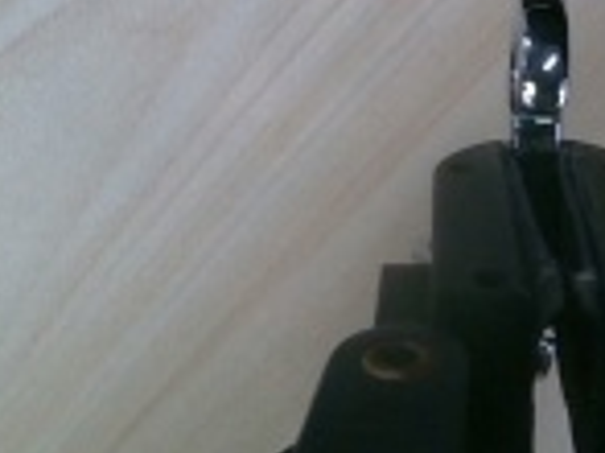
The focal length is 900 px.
Question: Is point (x=578, y=232) nearer to the point the photo was taken from than point (x=187, y=117)? Return JSON.
Answer: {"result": true}

Question: What's the length of the vector from point (x=512, y=282) to point (x=39, y=96) in centimeters? Return JSON.
Answer: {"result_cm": 13.0}

Question: Need depth of point (x=467, y=327) from the camera. Measure in centimeters. Return JSON.
Answer: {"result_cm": 8.0}

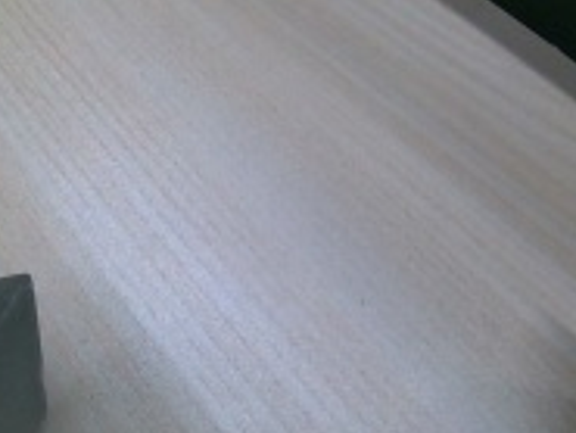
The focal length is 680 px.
Question: Is point (x=530, y=42) nearer to the point the photo was taken from than point (x=66, y=250)? Return JSON.
Answer: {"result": false}

Question: What's the length of the vector from point (x=231, y=344) to point (x=66, y=250) in centimeters? Return JSON.
Answer: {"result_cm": 3.3}

Question: Need depth of point (x=231, y=344) from the camera. Measure in centimeters. Return JSON.
Answer: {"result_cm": 10.4}

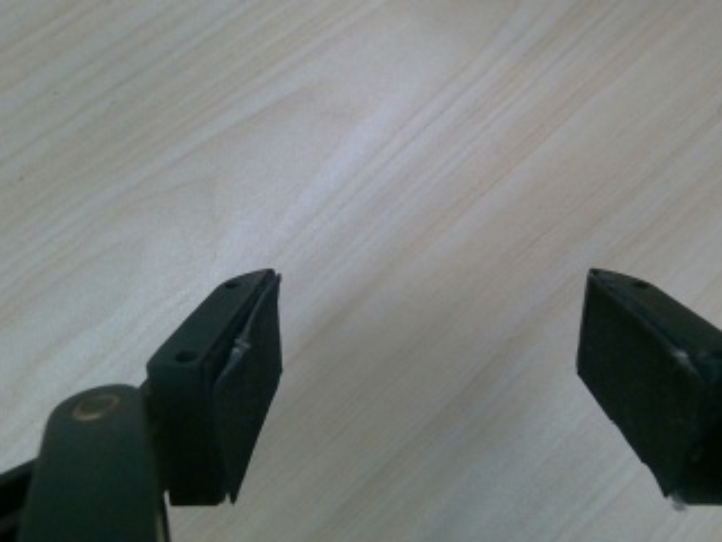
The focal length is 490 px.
Question: What's the length of the vector from point (x=310, y=461) to point (x=502, y=141) in centimeters? Return JSON.
Answer: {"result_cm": 12.8}

Question: Need depth of point (x=3, y=245) from the camera. Measure in centimeters. Return JSON.
Answer: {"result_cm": 15.3}

